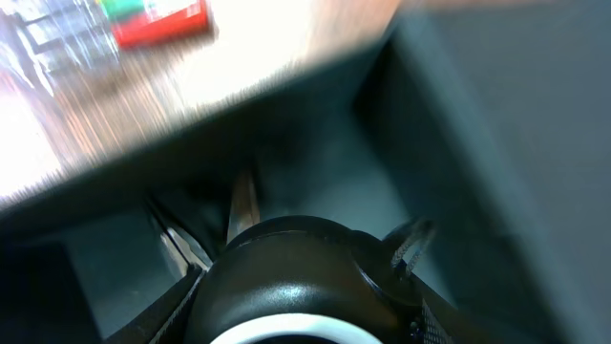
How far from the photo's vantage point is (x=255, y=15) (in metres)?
0.187

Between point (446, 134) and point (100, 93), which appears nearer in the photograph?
point (446, 134)

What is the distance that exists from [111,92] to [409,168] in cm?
17.0

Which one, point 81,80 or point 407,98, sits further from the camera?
point 81,80

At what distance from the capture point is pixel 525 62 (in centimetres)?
19.0

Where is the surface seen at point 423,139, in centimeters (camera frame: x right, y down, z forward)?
(4.7, -1.2, 12.1)

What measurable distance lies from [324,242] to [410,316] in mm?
25

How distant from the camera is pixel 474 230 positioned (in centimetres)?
11.6

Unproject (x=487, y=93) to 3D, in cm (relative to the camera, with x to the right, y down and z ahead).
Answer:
(11.2, -4.7, 18.6)

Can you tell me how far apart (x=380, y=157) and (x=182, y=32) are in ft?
0.439

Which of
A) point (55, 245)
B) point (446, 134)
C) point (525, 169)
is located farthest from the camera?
point (525, 169)

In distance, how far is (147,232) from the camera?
6.56 inches

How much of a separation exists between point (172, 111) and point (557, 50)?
238mm

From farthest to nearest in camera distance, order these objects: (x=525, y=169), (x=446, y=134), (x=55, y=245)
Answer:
(x=525, y=169) → (x=55, y=245) → (x=446, y=134)

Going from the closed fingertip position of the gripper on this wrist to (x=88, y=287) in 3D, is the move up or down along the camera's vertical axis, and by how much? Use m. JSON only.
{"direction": "down", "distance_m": 0.027}

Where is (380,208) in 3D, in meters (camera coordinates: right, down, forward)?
(0.044, 0.021, 0.173)

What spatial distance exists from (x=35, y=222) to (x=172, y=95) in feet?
0.301

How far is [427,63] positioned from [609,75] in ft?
0.573

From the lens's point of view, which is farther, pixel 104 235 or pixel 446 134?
pixel 104 235

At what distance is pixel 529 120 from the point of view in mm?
185

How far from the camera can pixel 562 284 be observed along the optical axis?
94mm

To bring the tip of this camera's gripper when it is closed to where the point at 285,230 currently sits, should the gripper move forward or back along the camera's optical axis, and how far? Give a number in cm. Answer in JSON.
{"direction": "back", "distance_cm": 1.8}

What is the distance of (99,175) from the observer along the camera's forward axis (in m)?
0.105

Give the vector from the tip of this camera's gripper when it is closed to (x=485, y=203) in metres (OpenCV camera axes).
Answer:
(0.061, -0.024, 0.008)

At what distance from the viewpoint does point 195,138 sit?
11.3cm

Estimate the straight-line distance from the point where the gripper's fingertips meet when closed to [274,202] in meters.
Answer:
0.080

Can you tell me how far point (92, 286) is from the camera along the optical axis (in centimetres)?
16.3
